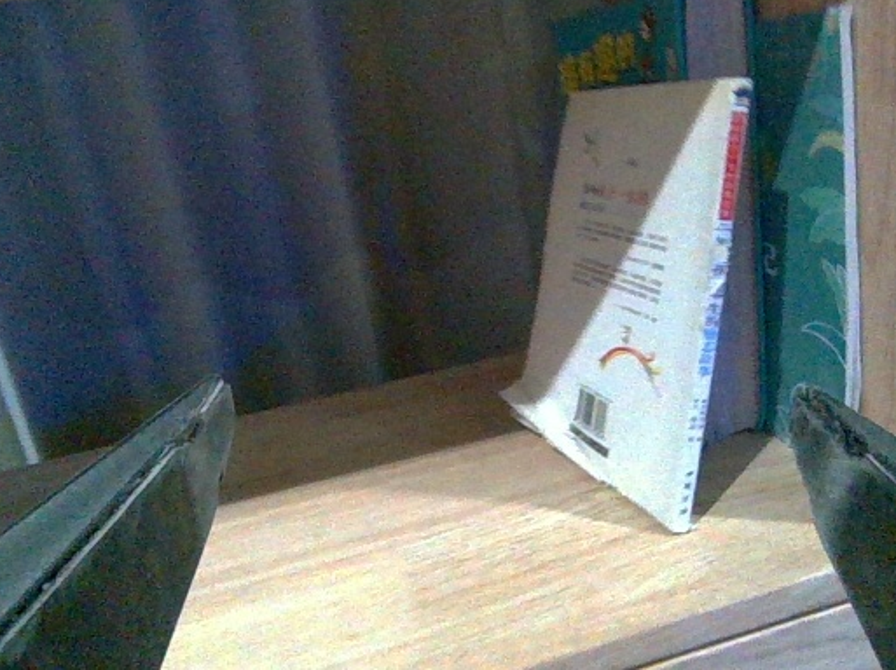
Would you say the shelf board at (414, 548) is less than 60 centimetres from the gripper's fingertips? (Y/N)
Y.
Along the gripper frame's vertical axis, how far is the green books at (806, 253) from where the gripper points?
Down by 9.2 centimetres.
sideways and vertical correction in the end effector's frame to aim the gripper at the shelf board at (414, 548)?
Left by 2.4 centimetres; down by 22.7 centimetres.
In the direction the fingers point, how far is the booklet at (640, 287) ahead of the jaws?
Approx. 21.3 centimetres.
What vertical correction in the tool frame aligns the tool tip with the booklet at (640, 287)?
Down by 11.3 centimetres.
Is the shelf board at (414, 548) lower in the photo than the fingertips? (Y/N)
Y.
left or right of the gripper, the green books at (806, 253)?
Right.
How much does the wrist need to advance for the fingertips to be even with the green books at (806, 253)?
Approx. 20.9 centimetres.
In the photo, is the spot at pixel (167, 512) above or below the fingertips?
Below.
